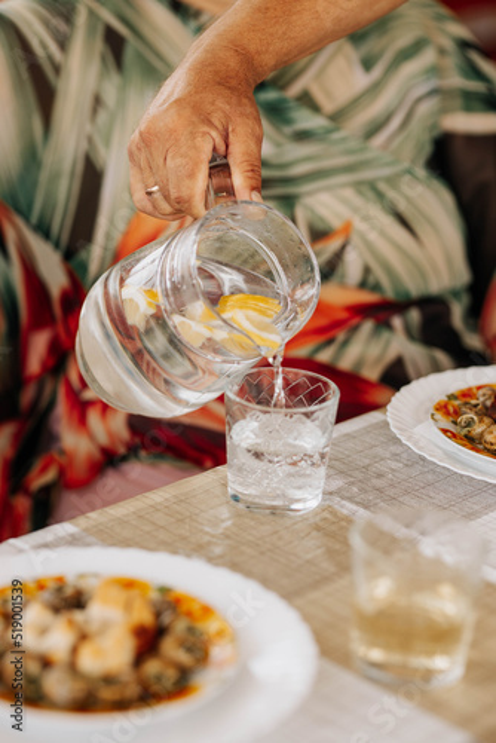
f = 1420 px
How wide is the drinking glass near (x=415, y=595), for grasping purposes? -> 6.8 cm
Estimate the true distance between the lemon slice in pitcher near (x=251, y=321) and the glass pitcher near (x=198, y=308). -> 4.7 cm
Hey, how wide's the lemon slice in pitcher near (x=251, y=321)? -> 5.0 cm
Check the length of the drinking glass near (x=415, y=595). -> 9.6 cm
